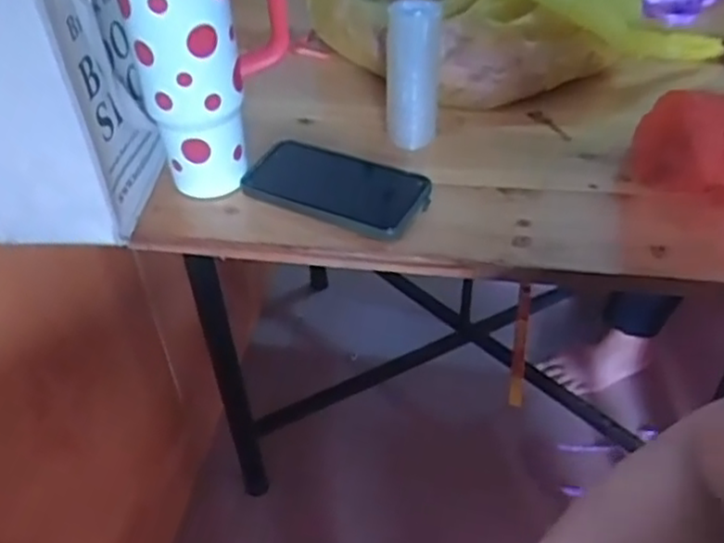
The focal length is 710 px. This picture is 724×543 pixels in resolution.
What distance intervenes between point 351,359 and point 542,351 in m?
0.413

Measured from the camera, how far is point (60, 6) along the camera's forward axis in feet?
1.664

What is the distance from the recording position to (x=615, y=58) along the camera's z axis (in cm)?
77.8

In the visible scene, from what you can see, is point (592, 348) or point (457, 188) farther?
point (592, 348)

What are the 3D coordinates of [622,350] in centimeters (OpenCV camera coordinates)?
(50.2, 15.4, 138.2)

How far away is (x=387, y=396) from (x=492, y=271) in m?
0.912

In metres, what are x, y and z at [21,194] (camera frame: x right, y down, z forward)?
(-0.276, -0.063, 0.565)

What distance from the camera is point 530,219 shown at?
1.967 ft

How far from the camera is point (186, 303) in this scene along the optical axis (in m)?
1.068

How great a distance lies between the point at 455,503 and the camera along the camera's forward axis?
1.415 metres

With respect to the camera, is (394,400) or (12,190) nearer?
(12,190)

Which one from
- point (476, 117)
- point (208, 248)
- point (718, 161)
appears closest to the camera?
point (718, 161)

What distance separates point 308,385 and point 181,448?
468 millimetres

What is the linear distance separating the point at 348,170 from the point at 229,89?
5.25 inches

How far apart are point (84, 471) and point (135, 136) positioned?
43.8 cm

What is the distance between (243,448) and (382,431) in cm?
37.6

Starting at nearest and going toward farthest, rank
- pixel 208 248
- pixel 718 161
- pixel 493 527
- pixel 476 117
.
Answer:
pixel 718 161, pixel 208 248, pixel 476 117, pixel 493 527

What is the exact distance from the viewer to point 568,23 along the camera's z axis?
2.357 ft

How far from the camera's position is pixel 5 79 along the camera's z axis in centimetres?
49.7

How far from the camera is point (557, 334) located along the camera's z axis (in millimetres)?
1412

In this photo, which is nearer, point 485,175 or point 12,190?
point 12,190

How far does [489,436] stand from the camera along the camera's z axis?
1.421 metres

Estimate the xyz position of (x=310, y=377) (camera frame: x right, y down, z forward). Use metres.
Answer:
(-0.120, 0.244, 1.617)
